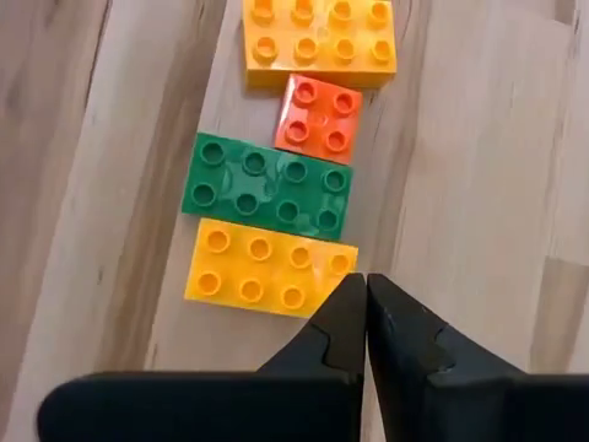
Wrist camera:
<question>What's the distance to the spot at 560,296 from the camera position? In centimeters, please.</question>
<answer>19.5 cm</answer>
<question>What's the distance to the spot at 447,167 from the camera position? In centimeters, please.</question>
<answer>18.9 cm</answer>
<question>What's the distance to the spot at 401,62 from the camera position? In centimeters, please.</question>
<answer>18.7 cm</answer>
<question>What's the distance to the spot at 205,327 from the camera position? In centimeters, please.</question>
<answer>17.2 cm</answer>
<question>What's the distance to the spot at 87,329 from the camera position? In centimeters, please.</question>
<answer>16.6 cm</answer>
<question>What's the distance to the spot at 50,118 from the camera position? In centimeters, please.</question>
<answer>16.7 cm</answer>
